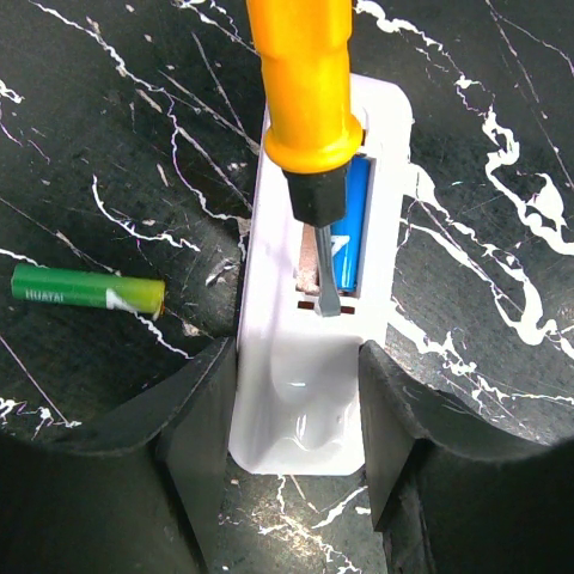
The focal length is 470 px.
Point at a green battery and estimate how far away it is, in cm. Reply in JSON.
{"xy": [89, 291], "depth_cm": 14.3}
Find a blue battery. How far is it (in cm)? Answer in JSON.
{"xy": [356, 229], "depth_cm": 15.1}
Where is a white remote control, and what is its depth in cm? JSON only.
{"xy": [317, 299], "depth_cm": 14.9}
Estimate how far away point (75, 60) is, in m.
0.146
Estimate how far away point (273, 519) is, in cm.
16.4
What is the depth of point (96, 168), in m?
0.148
